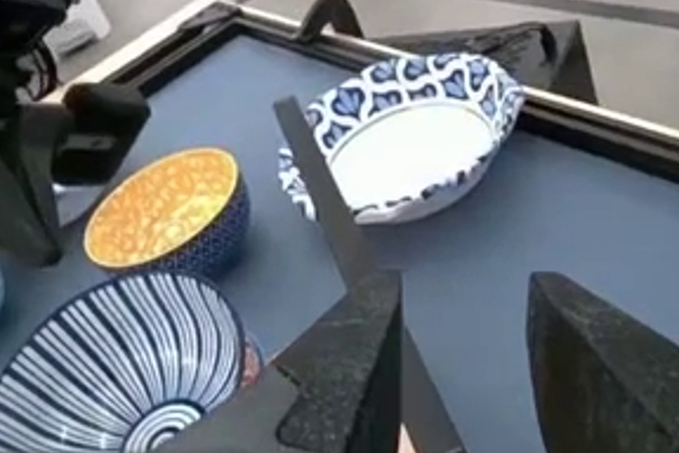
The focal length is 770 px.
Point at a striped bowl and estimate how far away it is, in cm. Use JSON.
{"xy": [128, 366], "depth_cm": 35.8}
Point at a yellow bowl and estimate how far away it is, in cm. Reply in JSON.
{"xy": [175, 189], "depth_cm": 59.5}
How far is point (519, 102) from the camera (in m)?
0.529
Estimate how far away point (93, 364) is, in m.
0.355
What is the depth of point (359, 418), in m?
0.068
